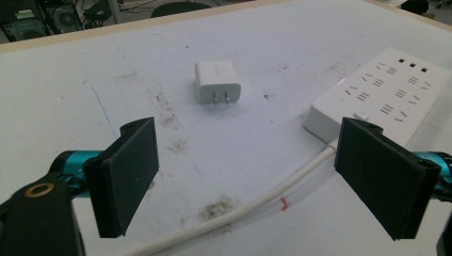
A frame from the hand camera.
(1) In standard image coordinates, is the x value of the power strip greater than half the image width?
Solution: yes
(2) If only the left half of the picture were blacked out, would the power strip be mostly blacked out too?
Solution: no
